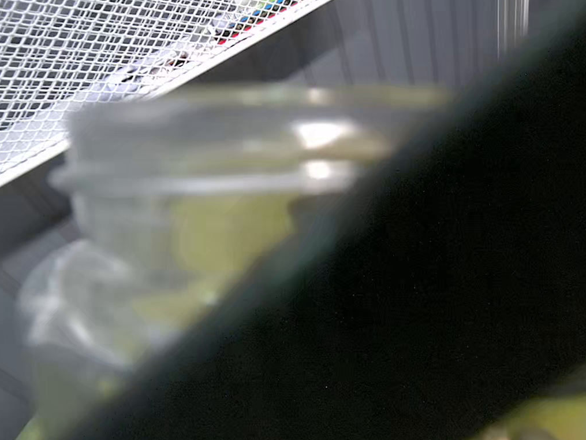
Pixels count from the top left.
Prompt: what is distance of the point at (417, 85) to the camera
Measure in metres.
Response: The depth is 0.572 metres.

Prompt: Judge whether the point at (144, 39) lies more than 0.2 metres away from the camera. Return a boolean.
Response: true

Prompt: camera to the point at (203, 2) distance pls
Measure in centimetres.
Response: Estimated at 33.3 centimetres.

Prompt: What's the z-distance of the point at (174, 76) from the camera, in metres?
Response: It's 0.244 metres away.

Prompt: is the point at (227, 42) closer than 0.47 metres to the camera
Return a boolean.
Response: true

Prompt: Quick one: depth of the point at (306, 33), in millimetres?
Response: I'd say 442 millimetres.

